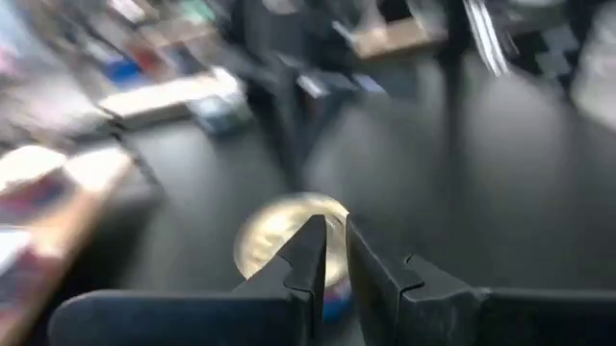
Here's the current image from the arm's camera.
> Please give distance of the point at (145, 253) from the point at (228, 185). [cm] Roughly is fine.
Just about 11 cm.
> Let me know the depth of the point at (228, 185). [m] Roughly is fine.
0.38 m or so.
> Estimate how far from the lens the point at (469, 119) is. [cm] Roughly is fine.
38 cm or so.
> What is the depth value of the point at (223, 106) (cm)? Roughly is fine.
Approximately 50 cm.
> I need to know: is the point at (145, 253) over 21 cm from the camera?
Yes.
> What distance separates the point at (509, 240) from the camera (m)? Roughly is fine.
Around 0.24 m.
